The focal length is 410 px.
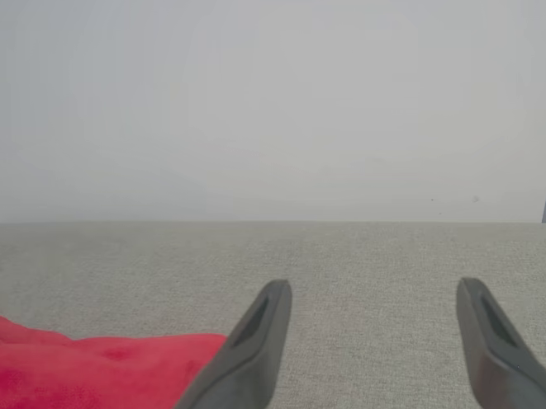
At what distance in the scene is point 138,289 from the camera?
37.5cm

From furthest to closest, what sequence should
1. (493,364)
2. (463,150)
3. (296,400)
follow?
(463,150) > (296,400) > (493,364)

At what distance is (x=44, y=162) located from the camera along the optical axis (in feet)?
2.303

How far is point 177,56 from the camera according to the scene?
58.2 cm

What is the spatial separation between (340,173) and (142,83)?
0.984 ft

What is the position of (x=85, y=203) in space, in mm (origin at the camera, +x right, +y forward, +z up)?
(-292, 724, 1)

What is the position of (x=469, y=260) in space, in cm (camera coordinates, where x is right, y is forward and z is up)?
(17.1, 32.9, -4.9)

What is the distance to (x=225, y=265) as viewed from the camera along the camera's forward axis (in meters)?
0.384

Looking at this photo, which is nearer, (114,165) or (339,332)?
(339,332)

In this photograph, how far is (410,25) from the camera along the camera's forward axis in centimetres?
49.6

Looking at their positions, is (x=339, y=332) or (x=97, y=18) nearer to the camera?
(x=339, y=332)

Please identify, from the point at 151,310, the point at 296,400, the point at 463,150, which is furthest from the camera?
the point at 463,150

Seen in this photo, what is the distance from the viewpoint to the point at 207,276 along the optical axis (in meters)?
0.371

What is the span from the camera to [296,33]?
53.3 cm

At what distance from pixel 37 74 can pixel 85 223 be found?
0.823ft

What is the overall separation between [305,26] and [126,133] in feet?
0.998

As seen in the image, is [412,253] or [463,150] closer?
[412,253]

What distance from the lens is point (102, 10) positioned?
0.574m

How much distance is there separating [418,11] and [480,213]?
0.305 m

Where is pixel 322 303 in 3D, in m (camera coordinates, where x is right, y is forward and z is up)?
(0.038, 0.311, -0.076)

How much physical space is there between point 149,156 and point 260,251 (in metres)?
0.334

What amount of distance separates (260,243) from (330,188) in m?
0.240

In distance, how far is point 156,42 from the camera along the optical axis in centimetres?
57.8
